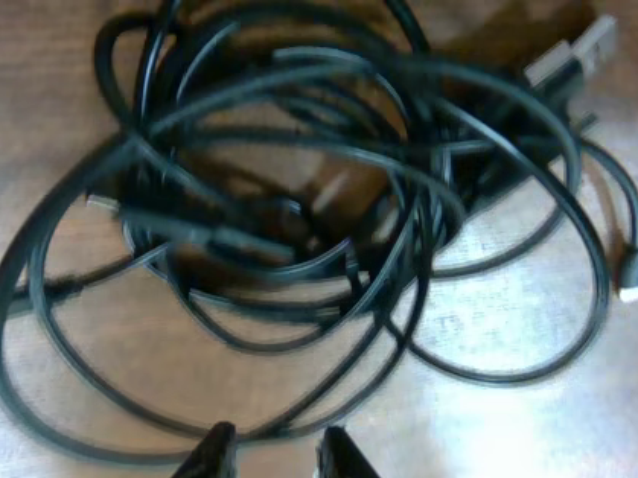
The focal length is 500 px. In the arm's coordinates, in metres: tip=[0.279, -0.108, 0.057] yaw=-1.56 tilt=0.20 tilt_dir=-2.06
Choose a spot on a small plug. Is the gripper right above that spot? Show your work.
Small plug: pixel (632, 273)
Going straight down, the gripper lands at: (251, 274)
Gap right in the image ~ 0.141 m
Gap up in the image ~ -0.014 m
Image right, in the arm's axes = (cos(yaw), sin(yaw)) = (cos(-1.56), sin(-1.56)) = (0.011, -1.000)
Image up, in the arm's axes = (-sin(yaw), cos(yaw)) = (1.000, 0.011)
Move = gap right * image right + gap up * image up = 0.141 * (0.011, -1.000) + (-0.014) * (1.000, 0.011) = (-0.012, -0.141) m
New position = tip + move = (0.279, -0.108) + (-0.012, -0.141) = (0.267, -0.249) m
Distance to move = sqrt((-0.012)**2 + (-0.141)**2) = 0.142 m
Lined up (within 0.02 m)? 0.142 >= 0.02, so no
